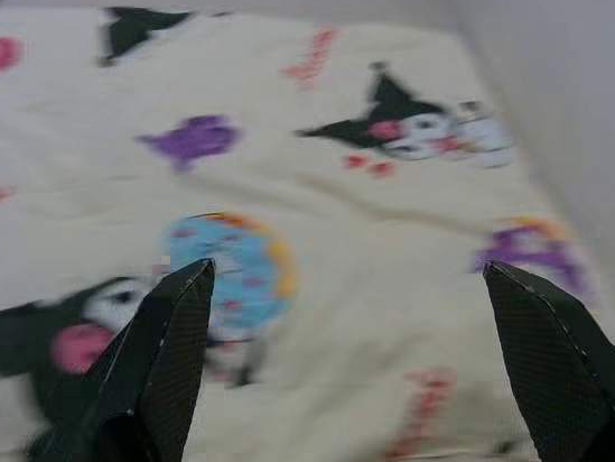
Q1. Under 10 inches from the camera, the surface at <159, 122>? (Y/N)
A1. N

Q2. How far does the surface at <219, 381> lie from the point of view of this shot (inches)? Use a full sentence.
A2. The picture puts the surface at <219, 381> at a depth of 15.6 inches.

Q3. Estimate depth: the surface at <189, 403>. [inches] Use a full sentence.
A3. Measured from the camera, the surface at <189, 403> is 3.6 inches away.

